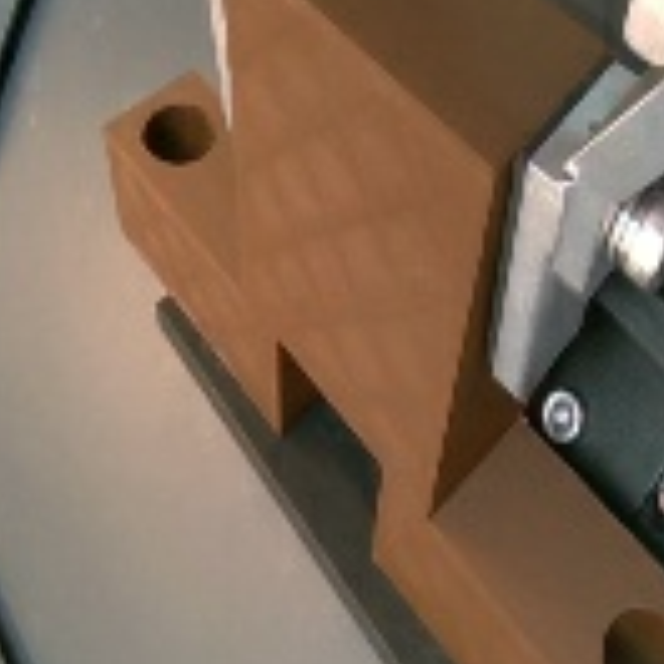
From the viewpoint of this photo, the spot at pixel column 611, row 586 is fifteen centimetres away.
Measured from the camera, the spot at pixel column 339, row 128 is thirteen centimetres away.
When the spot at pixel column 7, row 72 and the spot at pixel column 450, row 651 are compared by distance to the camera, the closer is the spot at pixel column 450, row 651.
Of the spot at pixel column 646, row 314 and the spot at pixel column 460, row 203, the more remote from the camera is the spot at pixel column 646, row 314.
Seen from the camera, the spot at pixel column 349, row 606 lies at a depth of nineteen centimetres.
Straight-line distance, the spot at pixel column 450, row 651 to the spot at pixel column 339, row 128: nine centimetres.
